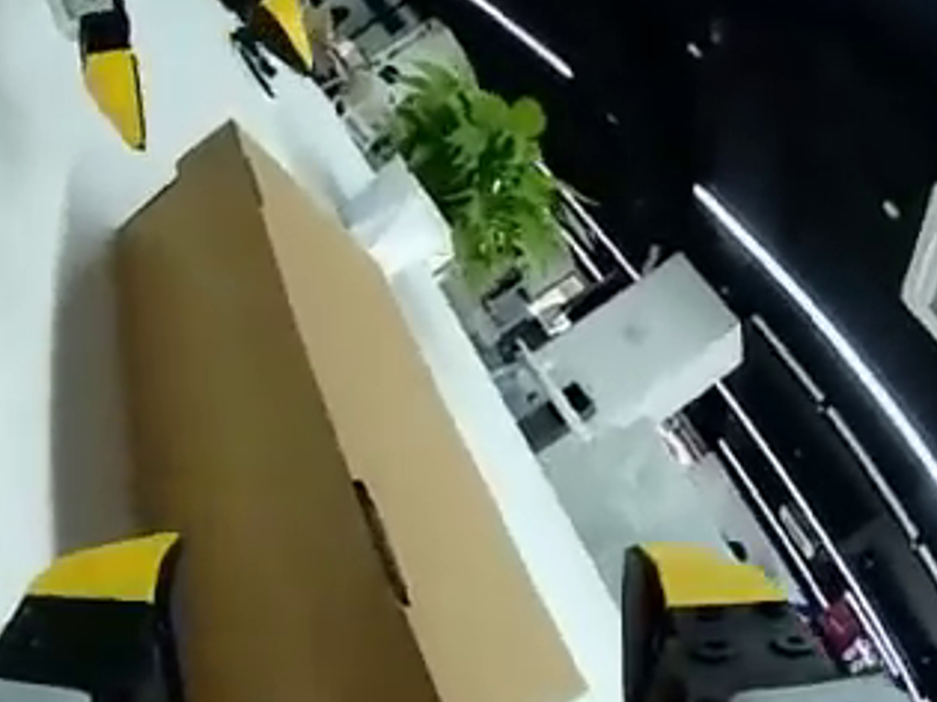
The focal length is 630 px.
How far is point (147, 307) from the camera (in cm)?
27.8
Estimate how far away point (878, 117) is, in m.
2.05
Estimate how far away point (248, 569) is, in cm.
17.7
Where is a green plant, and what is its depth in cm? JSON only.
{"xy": [471, 144], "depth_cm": 83.4}
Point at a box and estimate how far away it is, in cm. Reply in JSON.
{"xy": [367, 629], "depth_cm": 14.6}
